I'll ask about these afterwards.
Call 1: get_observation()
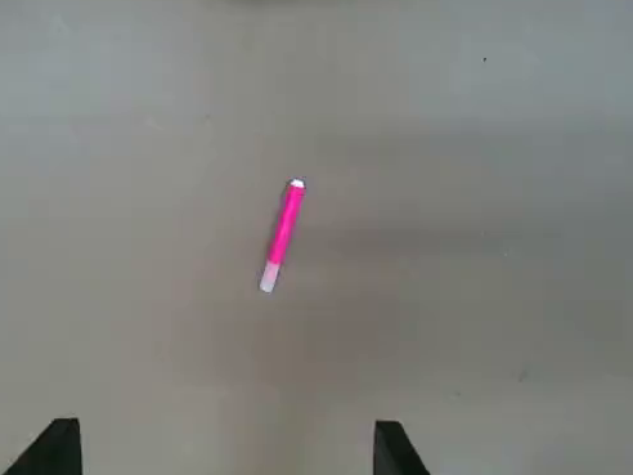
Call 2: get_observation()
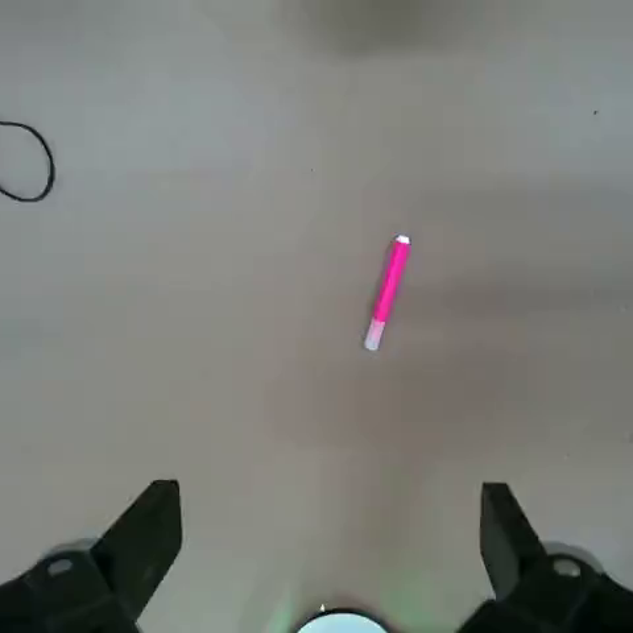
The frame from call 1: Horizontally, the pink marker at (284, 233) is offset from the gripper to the right.
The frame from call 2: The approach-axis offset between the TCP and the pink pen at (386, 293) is 0.415 metres.
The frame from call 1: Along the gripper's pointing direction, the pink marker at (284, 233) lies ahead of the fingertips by 0.415 metres.
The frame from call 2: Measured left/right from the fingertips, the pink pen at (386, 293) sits 0.030 metres to the right.
